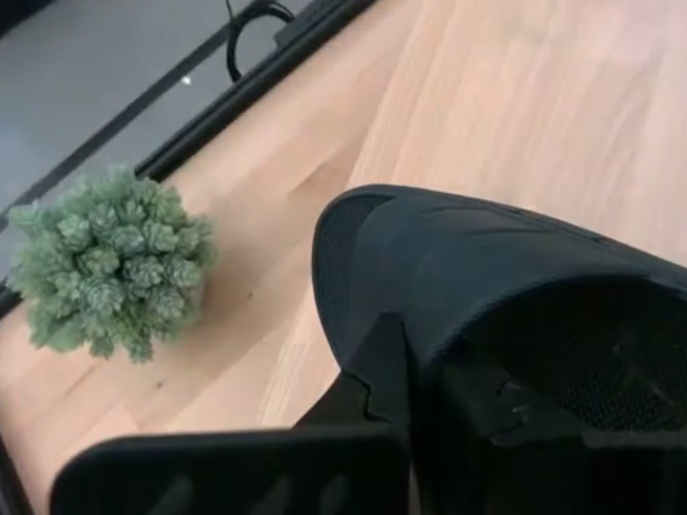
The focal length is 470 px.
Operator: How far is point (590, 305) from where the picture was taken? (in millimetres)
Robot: 110
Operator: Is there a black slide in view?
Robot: Yes.
